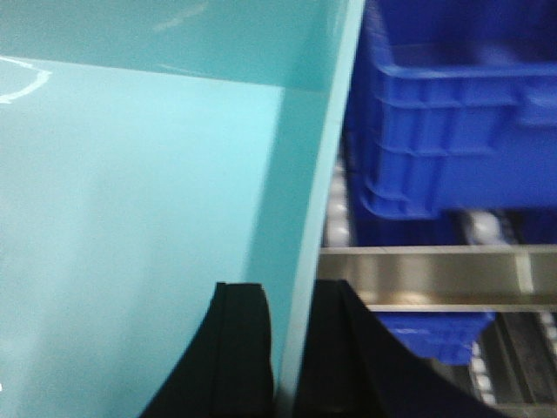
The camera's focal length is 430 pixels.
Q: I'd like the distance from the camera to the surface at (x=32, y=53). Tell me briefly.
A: The camera sees the surface at (x=32, y=53) at a depth of 9.3 inches.
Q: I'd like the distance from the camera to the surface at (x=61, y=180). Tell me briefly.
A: The camera sees the surface at (x=61, y=180) at a depth of 8.7 inches.
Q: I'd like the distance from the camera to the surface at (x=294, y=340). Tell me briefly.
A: The camera sees the surface at (x=294, y=340) at a depth of 3.6 inches.
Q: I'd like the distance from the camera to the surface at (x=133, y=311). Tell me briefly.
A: The camera sees the surface at (x=133, y=311) at a depth of 7.6 inches.
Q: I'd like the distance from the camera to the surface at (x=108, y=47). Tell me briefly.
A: The camera sees the surface at (x=108, y=47) at a depth of 9.3 inches.
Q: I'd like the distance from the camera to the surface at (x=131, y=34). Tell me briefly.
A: The camera sees the surface at (x=131, y=34) at a depth of 9.2 inches.
